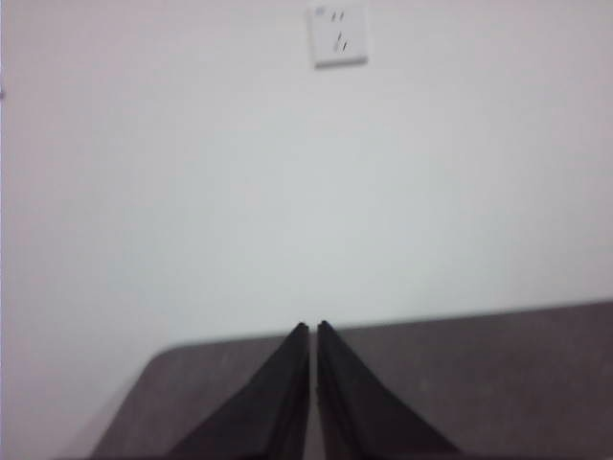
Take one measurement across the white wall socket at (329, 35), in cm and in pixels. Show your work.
Actual span ≈ 9.0 cm
Edges: (308, 37), (366, 32)
Span in the image = √((366 - 308)² + (37 - 32)²) = 58 px
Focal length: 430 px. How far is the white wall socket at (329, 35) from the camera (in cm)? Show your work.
Distance = focal length · actual span / span in the image = 430 · 9.0 / 58 = 66.7 cm
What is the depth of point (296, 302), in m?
0.767
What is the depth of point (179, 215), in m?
0.721
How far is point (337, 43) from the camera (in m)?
0.683
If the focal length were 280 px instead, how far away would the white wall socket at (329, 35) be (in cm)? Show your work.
Distance = focal length · actual span / span in the image = 280 · 9.0 / 58 = 43.4 cm
